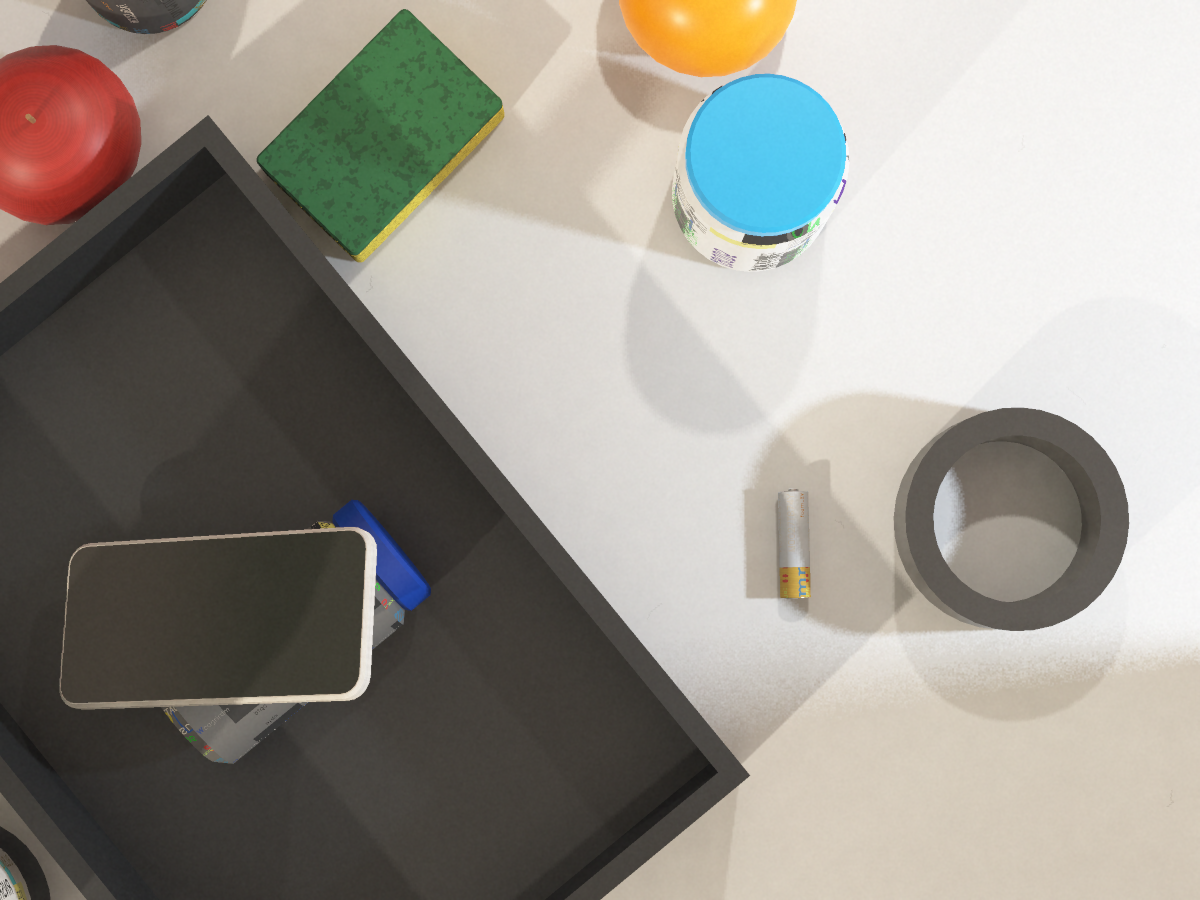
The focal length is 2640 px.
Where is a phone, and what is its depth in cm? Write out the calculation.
Location: (220, 620)
Endpoints: (215, 535), (220, 704)
Apparent size = √((220 − 215)² + (704 − 535)²) = 169 px
Real size ≈ 7.6 cm
Distance = focal length × real size ÷ apparent size = 2640 × 7.6 ÷ 169 = 118.7 cm
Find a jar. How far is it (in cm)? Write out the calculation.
Location: (759, 172)
Endpoints: (683, 132), (831, 211)
Apparent size = √((831 − 683)² + (211 − 132)²) = 168 px
Real size ≈ 7.2 cm
Distance = focal length × real size ÷ apparent size = 2640 × 7.2 ÷ 168 = 113.1 cm
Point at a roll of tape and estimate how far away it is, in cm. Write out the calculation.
Location: (1089, 488)
Endpoints: (894, 519), (1128, 519)
Apparent size = 1128 − 894 = 234 px
Real size ≈ 10.5 cm
Distance = focal length × real size ÷ apparent size = 2640 × 10.5 ÷ 234 = 118.5 cm
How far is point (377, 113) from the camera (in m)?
1.219
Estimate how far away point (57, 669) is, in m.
1.236
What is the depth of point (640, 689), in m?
1.235
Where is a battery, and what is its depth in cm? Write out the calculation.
Location: (794, 544)
Endpoints: (793, 488), (795, 597)
Apparent size = √((795 − 793)² + (597 − 488)²) = 109 px
Real size ≈ 5.1 cm
Distance = focal length × real size ÷ apparent size = 2640 × 5.1 ÷ 109 = 123.5 cm
